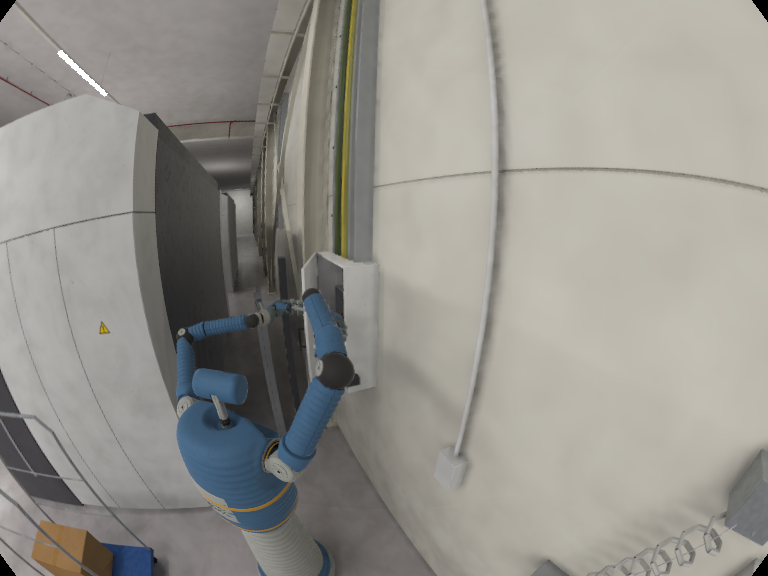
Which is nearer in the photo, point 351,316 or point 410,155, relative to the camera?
point 410,155

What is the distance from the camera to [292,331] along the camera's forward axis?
5.80 metres

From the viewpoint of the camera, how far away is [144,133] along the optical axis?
107.8cm

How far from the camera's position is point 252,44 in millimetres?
3849

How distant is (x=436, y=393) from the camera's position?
1255mm

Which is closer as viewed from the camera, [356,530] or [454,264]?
[454,264]

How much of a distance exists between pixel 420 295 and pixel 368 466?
198.1 centimetres

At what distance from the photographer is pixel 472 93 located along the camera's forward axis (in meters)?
0.83

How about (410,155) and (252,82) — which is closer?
(410,155)

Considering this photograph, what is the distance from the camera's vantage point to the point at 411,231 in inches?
51.99

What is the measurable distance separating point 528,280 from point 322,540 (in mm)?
2473

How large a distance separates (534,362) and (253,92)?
9.21m

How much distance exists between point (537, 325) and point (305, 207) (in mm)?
2337

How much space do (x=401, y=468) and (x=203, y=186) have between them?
166.98 inches

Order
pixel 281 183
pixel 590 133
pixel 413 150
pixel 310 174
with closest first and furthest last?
pixel 590 133
pixel 413 150
pixel 310 174
pixel 281 183

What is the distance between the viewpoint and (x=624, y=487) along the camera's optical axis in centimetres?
43.0

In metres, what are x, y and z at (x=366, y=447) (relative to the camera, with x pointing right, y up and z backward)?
(-0.160, -1.457, -2.288)

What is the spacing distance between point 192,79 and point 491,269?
8318 millimetres

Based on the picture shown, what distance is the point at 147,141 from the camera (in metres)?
1.15

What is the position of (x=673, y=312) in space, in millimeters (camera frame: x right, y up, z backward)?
(635, -54, -381)

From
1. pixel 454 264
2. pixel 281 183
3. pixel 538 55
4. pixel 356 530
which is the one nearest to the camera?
pixel 538 55

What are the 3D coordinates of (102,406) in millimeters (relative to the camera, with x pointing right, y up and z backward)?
(-1976, -832, -1132)

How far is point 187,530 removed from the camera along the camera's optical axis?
4.495 feet
